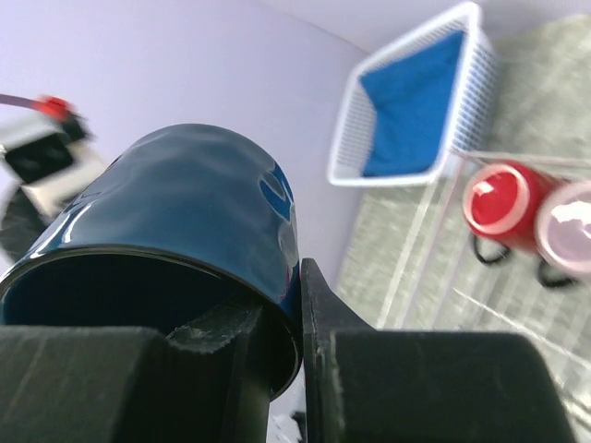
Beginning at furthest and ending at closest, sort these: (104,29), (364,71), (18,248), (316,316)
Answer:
1. (364,71)
2. (104,29)
3. (18,248)
4. (316,316)

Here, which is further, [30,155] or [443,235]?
[443,235]

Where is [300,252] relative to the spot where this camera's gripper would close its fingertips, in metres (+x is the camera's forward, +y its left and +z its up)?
(0.723, -0.001, -0.060)

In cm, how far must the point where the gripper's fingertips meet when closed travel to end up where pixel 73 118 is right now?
22.1

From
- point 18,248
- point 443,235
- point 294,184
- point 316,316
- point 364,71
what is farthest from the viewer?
point 294,184

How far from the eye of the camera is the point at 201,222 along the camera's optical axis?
0.099 meters

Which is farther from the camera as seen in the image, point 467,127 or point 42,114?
point 467,127

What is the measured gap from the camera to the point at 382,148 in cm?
73.1

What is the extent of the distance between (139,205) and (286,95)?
741 millimetres

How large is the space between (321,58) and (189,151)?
0.759 metres

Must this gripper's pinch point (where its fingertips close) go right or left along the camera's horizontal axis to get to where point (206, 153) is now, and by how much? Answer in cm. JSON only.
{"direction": "left", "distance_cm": 2.7}

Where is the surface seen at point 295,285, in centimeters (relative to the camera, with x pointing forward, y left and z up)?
(11.1, 0.2, -2.0)

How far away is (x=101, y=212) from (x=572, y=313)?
1.565ft

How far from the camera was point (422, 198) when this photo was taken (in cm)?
65.8

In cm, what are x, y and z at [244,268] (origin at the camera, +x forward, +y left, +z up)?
(9.6, 1.5, -1.3)

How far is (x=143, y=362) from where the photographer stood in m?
0.032

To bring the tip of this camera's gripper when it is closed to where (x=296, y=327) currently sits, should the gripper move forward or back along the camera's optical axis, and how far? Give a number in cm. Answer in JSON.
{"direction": "back", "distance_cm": 4.8}

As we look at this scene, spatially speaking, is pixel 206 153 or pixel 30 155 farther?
pixel 30 155

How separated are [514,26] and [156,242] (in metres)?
0.647

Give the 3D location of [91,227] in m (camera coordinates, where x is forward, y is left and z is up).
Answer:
(0.088, 0.051, -0.002)

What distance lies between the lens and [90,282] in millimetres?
131

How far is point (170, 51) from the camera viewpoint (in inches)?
27.30

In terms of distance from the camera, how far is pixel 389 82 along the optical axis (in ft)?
2.288

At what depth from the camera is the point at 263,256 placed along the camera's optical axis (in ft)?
0.346

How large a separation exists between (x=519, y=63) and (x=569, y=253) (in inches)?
14.57

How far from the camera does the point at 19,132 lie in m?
0.247
